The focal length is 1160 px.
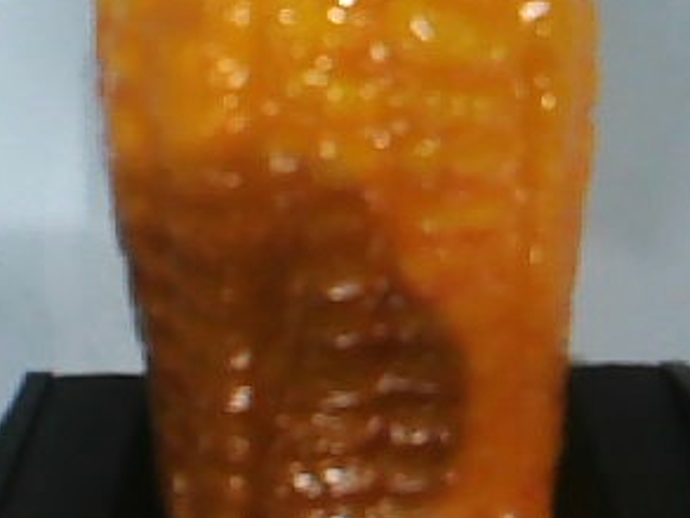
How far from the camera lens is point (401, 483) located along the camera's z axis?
96 millimetres

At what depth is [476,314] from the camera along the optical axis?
0.302ft

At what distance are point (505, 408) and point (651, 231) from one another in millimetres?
52

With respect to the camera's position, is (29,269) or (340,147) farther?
(29,269)

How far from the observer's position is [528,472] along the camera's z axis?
10.1 centimetres

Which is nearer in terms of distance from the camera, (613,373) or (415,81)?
(415,81)

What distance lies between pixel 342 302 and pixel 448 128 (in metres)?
0.02

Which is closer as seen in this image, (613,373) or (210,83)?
(210,83)

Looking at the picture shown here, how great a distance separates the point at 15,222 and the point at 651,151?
83 mm

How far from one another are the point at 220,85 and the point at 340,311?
0.065 feet

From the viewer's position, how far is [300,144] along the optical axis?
0.276 feet

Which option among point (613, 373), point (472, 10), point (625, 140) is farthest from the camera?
point (625, 140)

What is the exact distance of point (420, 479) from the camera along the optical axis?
9.6cm

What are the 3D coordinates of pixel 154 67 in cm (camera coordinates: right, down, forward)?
(-1.4, -1.4, 8.5)

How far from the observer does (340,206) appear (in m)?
0.09

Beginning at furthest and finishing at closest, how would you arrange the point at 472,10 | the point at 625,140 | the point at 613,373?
the point at 625,140 → the point at 613,373 → the point at 472,10

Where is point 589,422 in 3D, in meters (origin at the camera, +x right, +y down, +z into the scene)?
(0.021, 0.014, 0.103)

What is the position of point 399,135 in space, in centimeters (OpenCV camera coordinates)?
(0.4, -0.9, 8.4)

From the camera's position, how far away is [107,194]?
0.496 ft

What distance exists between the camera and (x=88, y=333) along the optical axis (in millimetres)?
159

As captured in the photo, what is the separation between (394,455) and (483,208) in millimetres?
22

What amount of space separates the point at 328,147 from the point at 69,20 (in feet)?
0.24

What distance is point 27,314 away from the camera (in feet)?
0.52
